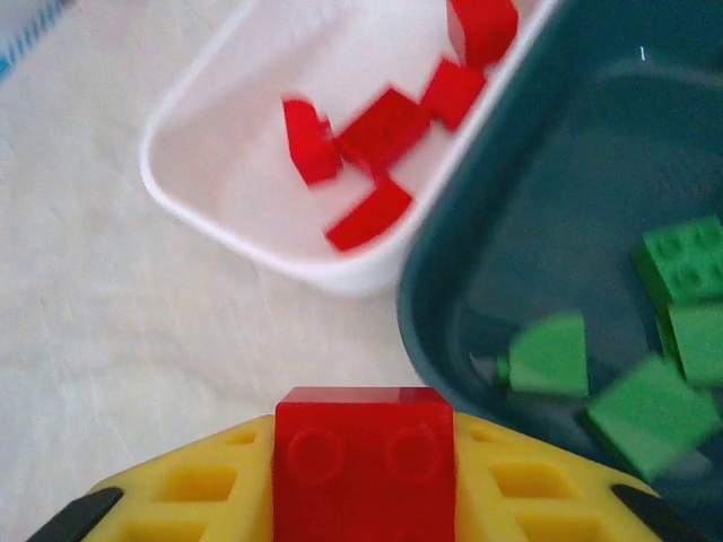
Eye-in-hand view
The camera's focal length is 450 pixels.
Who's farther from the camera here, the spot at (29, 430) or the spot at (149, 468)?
the spot at (29, 430)
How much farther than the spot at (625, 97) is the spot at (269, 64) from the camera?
about 39 millimetres
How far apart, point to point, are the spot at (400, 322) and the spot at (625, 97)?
about 195 millimetres
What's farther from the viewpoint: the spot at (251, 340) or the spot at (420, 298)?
the spot at (251, 340)
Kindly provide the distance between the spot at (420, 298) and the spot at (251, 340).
about 113 millimetres
